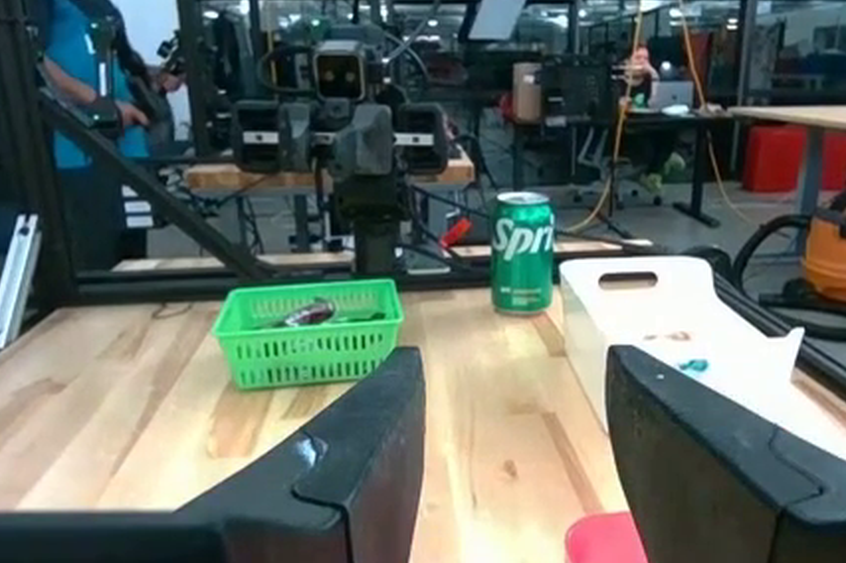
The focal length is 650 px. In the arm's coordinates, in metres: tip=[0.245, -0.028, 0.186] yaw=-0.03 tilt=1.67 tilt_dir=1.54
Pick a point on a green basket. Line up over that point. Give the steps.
Green basket: pixel (335, 351)
Spot straight below the gripper: below the picture
Offset right in the picture ≈ -0.119 m
Offset up in the picture ≈ 0.391 m
Picture right, in the arm's axes = (cos(yaw), sin(yaw)) = (cos(-0.03), sin(-0.03)) = (1.000, -0.030)
Picture up, in the arm's axes = (-sin(yaw), cos(yaw)) = (0.030, 1.000)
Move = offset right × picture right + offset up × picture up = -0.119 × (1.000, -0.030) + 0.391 × (0.030, 1.000) = (-0.107, 0.395) m
Target = tip + move = (0.245, -0.028) + (-0.107, 0.395) = (0.138, 0.367) m
Distance to move = √((-0.107)² + 0.395²) = 0.409 m
Lined up before moving (within 0.02 m)? 0.409 ≥ 0.02, so no
